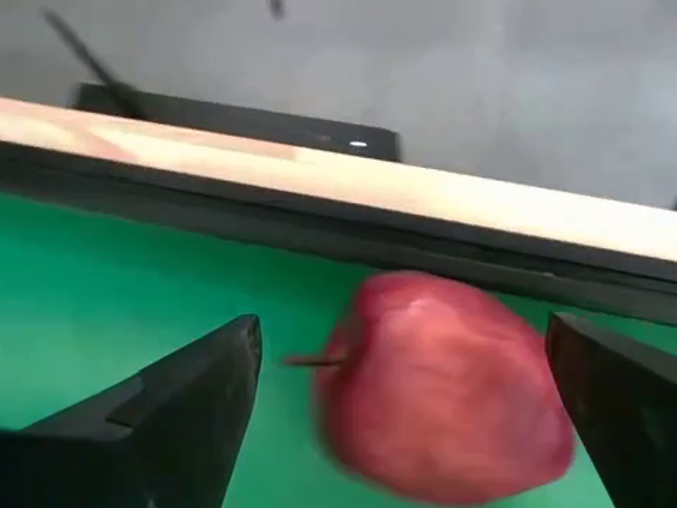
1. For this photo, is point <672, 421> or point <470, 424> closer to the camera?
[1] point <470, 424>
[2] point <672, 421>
2
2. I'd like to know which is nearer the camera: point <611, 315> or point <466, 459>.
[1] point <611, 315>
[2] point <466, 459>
2
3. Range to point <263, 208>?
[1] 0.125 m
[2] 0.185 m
2
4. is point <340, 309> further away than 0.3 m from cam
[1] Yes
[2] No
2
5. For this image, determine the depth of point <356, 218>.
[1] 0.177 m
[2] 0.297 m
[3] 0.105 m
1
